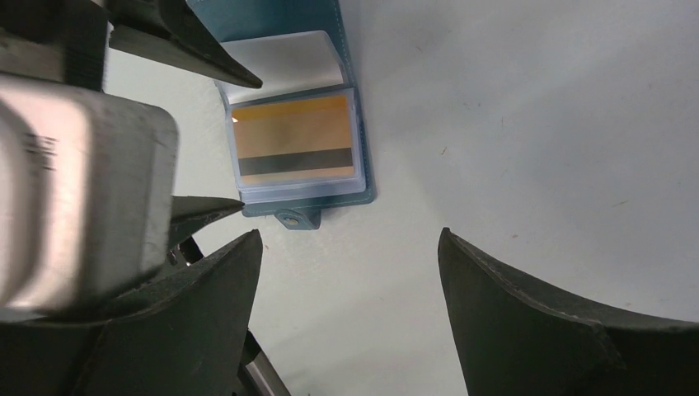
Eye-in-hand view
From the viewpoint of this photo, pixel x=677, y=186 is 21.8 centimeters away.
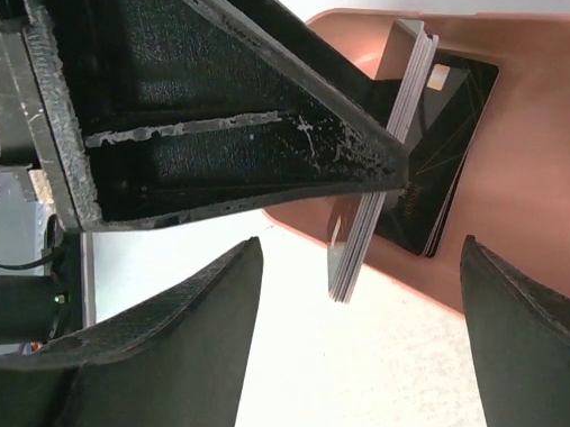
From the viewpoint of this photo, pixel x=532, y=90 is 17.5 centimeters away.
